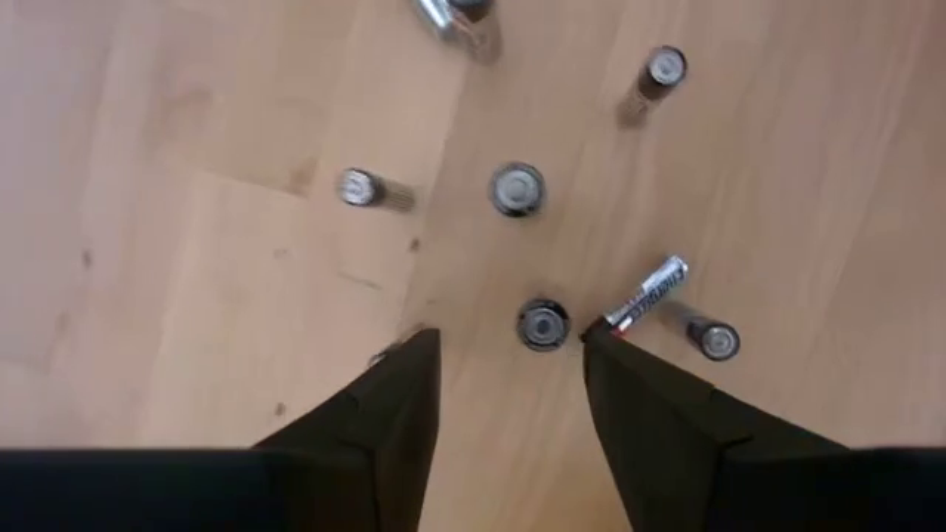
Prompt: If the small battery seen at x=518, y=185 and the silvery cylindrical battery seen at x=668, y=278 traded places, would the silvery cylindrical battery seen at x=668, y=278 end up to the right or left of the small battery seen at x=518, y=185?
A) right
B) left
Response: B

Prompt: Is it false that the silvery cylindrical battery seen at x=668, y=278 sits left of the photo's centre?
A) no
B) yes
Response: B

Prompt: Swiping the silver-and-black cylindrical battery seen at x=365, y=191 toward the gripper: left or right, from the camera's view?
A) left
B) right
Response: B

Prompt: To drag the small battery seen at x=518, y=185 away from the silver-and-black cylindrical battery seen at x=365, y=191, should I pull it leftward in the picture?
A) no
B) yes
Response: A

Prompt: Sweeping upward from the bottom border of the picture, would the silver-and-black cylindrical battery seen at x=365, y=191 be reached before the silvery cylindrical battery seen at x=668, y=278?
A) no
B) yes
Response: A

